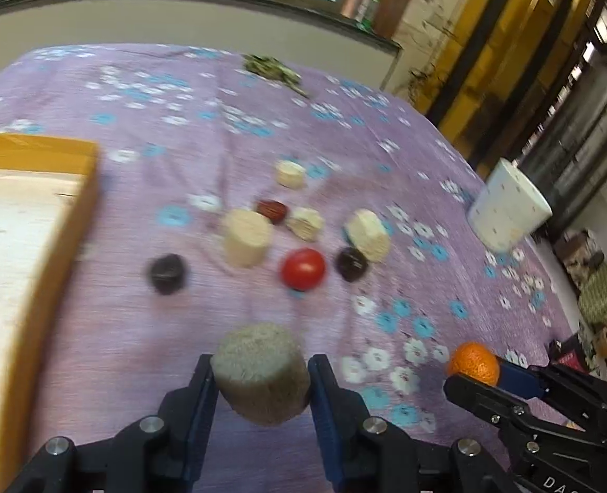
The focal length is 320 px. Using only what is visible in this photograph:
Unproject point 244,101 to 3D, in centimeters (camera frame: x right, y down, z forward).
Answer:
(-7.7, -20.4, 41.3)

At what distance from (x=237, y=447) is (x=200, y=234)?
141 millimetres

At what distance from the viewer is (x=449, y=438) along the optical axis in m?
0.19

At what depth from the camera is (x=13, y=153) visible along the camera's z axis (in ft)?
0.58

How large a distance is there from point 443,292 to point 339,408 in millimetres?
242

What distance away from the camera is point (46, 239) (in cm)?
17.1

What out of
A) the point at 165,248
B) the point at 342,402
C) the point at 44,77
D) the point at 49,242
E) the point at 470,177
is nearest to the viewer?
the point at 342,402

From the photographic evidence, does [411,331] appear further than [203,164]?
No

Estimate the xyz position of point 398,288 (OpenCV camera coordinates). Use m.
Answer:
(0.083, 0.035, 0.267)

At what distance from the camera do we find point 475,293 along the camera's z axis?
31.3 centimetres

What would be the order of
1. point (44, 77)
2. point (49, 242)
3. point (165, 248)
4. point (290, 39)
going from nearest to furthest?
point (49, 242)
point (165, 248)
point (44, 77)
point (290, 39)

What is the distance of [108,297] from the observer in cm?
16.8

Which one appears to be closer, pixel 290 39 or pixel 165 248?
pixel 165 248

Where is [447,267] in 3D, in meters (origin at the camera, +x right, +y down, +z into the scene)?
(0.156, 0.019, 0.321)

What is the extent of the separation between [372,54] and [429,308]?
1.36m

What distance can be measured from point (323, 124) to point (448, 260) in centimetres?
25.6

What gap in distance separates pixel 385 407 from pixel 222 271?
14.3 cm

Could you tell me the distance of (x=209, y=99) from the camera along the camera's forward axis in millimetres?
389

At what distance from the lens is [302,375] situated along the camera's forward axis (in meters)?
0.10

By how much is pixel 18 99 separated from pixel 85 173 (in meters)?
0.29

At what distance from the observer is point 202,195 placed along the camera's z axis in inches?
9.51

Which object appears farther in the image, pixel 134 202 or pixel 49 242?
pixel 134 202

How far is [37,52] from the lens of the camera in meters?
0.38
